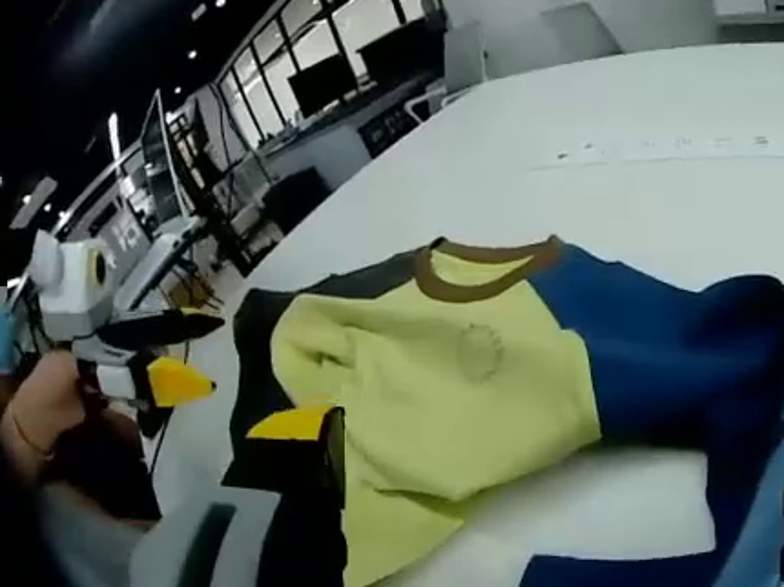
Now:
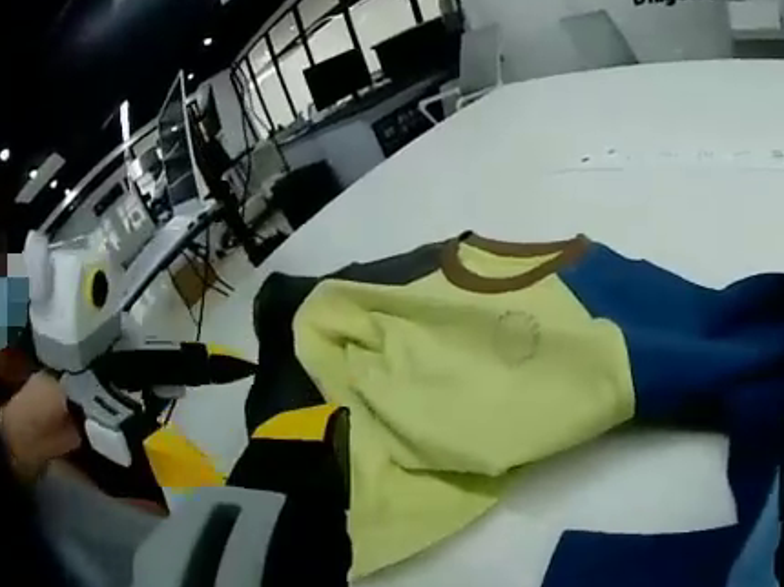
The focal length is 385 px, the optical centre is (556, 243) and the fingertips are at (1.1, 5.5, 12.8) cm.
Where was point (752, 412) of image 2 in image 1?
[733, 426]
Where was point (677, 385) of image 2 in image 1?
[646, 402]
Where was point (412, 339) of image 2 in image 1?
[383, 355]
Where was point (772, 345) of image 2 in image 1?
[751, 354]
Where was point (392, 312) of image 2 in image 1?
[364, 327]
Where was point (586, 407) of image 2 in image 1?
[549, 427]
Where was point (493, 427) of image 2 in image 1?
[458, 447]
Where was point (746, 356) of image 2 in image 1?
[722, 369]
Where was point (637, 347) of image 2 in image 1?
[601, 361]
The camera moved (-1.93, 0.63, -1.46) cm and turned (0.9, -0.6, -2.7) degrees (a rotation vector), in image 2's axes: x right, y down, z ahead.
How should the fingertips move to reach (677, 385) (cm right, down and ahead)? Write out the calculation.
Match in image 1: (646, 402)
Lens distortion: too large to triangulate
Depth ≈ 16.0 cm
Right of the camera ≈ 5.5 cm
Down from the camera ≈ 6.4 cm
Offset = (right, down, depth) − fingertips = (5.5, 6.4, 16.0) − (1.1, 5.5, 12.8) = (4.4, 0.9, 3.2) cm
Between the fingers? no
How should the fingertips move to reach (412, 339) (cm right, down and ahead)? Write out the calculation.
Match in image 1: (383, 355)
Lens distortion: too large to triangulate
Depth ≈ 25.3 cm
Right of the camera ≈ -10.2 cm
Down from the camera ≈ 6.8 cm
Offset = (right, down, depth) − fingertips = (-10.2, 6.8, 25.3) − (1.1, 5.5, 12.8) = (-11.3, 1.3, 12.5) cm
Between the fingers? no
